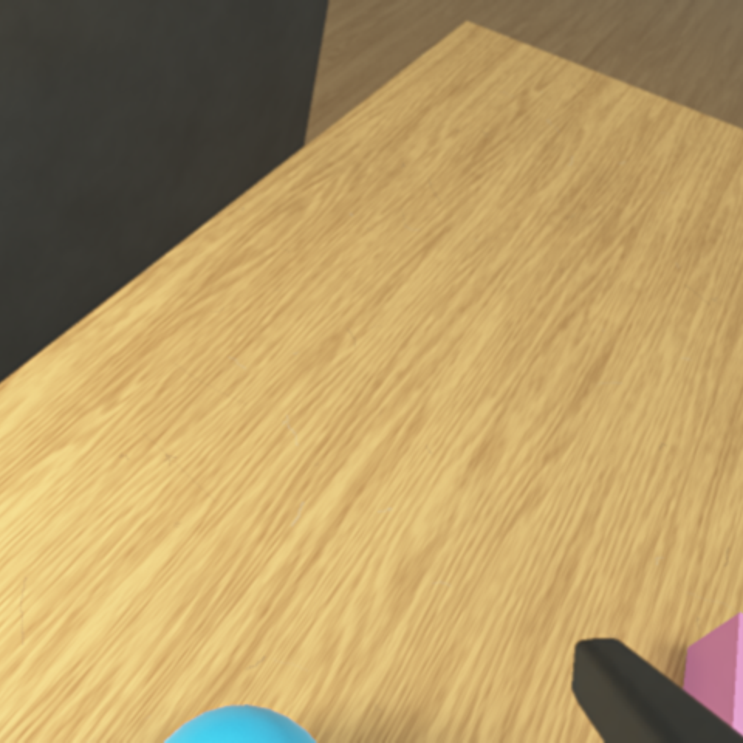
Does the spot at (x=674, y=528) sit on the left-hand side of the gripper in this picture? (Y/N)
N.

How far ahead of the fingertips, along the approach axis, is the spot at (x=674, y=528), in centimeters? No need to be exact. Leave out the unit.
23

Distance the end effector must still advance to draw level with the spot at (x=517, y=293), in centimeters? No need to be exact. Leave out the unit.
35

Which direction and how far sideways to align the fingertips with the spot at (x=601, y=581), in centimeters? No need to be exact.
16 to the right

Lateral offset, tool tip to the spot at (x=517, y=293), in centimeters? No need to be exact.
16 to the right

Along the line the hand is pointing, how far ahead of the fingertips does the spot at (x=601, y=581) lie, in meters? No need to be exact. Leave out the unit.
0.21

